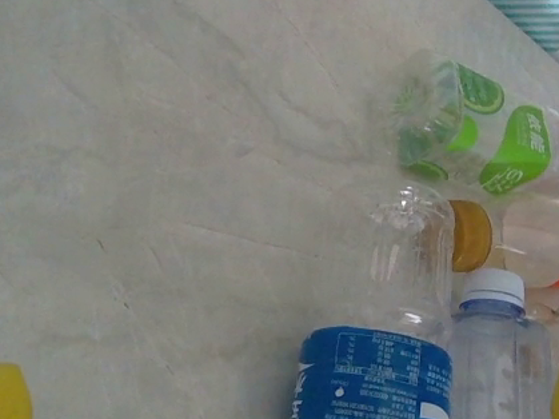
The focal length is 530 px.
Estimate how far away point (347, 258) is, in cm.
28.4
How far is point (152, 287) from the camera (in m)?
0.23
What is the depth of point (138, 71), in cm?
26.2
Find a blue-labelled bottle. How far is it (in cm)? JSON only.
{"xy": [371, 394], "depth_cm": 19.4}
